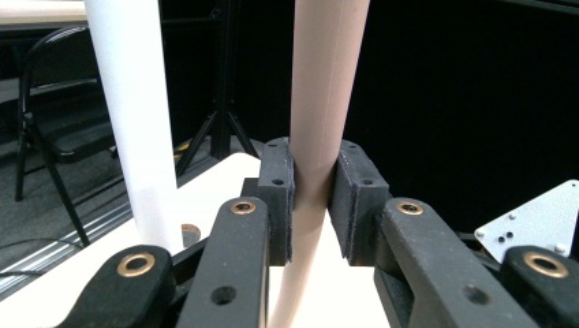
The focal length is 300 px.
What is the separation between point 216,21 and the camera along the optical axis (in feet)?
4.164

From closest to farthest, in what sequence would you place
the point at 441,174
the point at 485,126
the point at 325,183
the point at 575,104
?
the point at 325,183 < the point at 575,104 < the point at 485,126 < the point at 441,174

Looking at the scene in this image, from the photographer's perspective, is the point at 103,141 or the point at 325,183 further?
the point at 103,141

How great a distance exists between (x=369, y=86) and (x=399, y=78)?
0.120 meters

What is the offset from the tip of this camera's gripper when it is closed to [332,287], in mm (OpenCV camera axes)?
(52, 175, 314)

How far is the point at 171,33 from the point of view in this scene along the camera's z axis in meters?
1.091

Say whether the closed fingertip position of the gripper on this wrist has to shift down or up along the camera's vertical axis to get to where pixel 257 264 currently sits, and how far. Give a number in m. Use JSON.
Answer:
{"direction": "down", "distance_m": 0.017}

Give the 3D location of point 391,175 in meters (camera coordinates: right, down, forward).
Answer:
(0.449, 0.050, 1.306)

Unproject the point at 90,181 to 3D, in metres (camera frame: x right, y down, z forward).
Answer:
(-0.939, 0.080, 1.393)

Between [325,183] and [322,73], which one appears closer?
[322,73]

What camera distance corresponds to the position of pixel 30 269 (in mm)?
1012

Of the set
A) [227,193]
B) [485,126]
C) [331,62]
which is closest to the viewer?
[331,62]

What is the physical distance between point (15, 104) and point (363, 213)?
1375 millimetres

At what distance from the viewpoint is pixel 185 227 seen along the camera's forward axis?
1.552 ft

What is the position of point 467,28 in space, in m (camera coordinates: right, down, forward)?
(0.563, -0.430, 0.928)

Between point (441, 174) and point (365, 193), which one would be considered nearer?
point (365, 193)

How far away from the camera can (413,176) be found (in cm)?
125.4

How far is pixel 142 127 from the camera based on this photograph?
11.2cm

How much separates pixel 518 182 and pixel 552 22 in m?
0.519

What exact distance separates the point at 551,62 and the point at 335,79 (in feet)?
3.691

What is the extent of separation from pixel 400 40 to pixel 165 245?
3.668 feet

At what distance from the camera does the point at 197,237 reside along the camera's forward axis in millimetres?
465

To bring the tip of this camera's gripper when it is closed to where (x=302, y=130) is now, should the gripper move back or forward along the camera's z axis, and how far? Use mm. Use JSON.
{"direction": "back", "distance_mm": 24}

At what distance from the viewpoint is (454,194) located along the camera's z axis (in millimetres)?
1192

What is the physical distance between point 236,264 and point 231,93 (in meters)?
1.520

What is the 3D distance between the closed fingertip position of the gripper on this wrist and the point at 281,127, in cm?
144.0

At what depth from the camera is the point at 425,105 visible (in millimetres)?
1099
